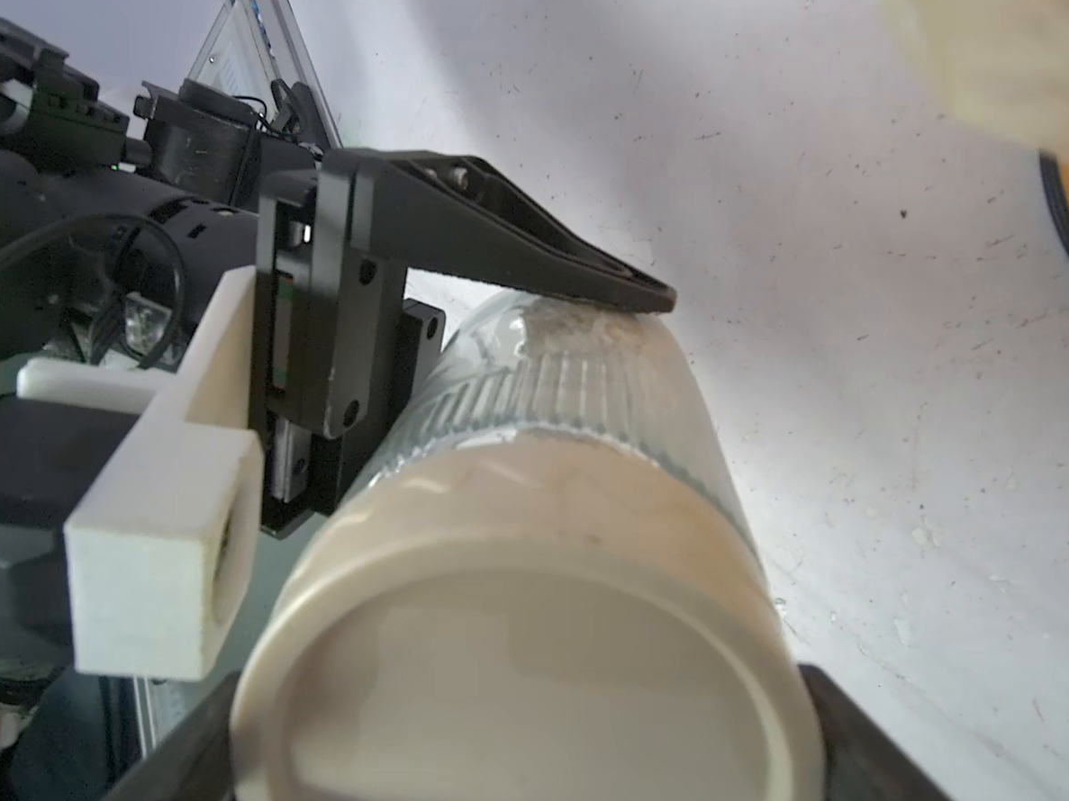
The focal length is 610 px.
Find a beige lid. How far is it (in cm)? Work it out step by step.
Position in the image: (526, 725)
Opposite edges: (243, 675), (795, 670)
Apparent size = sqrt((795 - 243)^2 + (675 - 670)^2) = 552 px
Actual size ≈ 6.6 cm
Distance = focal length * actual size / apparent size = 610 * 6.6 / 552 = 7.3 cm
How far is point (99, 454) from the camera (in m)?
0.10
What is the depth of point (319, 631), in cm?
7.1
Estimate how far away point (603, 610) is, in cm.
7.2
